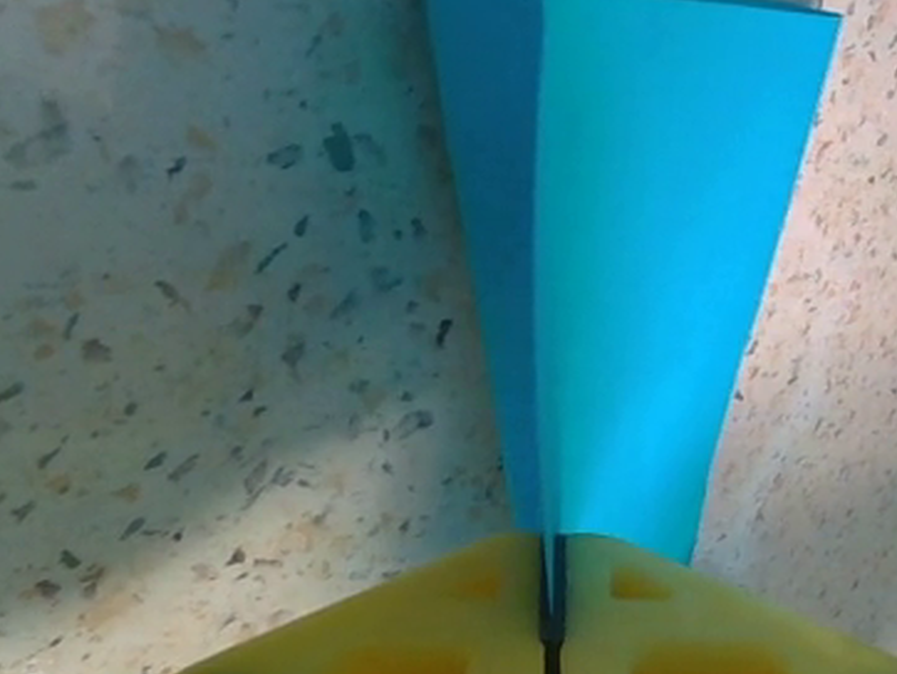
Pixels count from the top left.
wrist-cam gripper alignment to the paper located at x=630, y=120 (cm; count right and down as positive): 1, -3
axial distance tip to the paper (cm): 4
